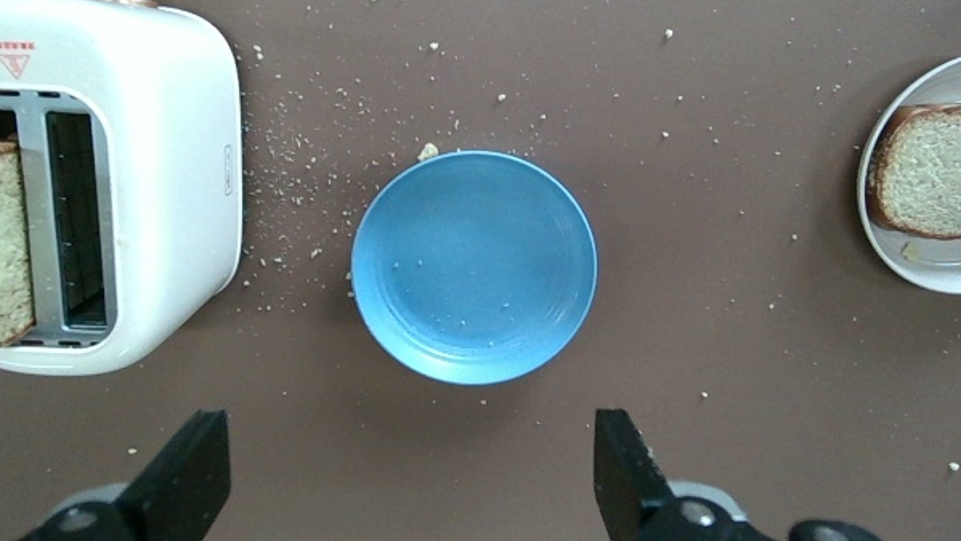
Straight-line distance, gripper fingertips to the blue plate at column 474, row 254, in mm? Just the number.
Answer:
354
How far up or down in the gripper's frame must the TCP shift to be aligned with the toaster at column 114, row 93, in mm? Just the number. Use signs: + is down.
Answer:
-98
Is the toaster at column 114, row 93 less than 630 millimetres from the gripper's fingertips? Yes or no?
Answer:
Yes
